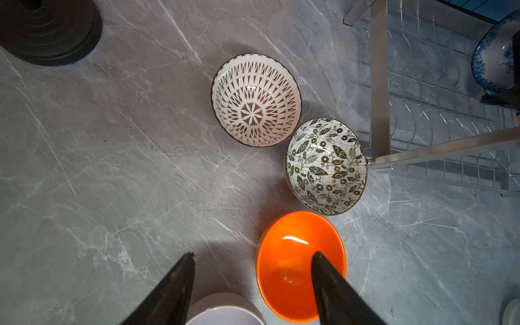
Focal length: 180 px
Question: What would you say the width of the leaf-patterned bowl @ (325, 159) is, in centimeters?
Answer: ~10.8 centimeters

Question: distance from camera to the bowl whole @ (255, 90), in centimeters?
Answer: ~26.4 centimeters

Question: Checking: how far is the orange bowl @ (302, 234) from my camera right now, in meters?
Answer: ~0.237 meters

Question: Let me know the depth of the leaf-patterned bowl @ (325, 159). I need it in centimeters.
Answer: ~28.0 centimeters

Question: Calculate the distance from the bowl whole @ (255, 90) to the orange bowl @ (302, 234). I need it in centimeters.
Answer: ~19.6 centimeters

